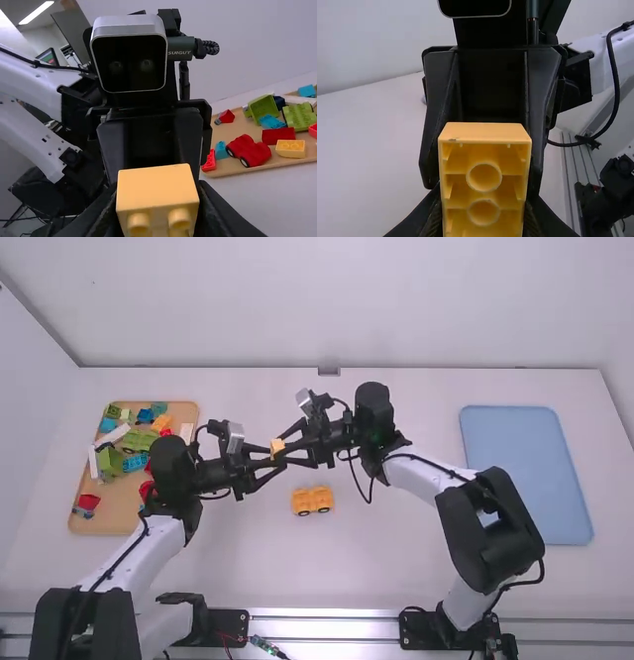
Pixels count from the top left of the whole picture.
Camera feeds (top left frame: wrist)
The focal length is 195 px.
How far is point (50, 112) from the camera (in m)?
0.257
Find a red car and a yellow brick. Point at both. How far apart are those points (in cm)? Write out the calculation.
Red car: pixel (254, 153), depth ≈ 41.4 cm
Yellow brick: pixel (290, 149), depth ≈ 38.5 cm
Offset in the image plane ≈ 6.1 cm
Depth offset = 41.4 - 38.5 = 2.9 cm
Total distance = sqrt(offset in the image plane^2 + depth offset^2) = sqrt(6.1^2 + 2.9^2) = 6.8 cm
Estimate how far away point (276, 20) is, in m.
0.586
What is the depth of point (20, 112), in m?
0.328
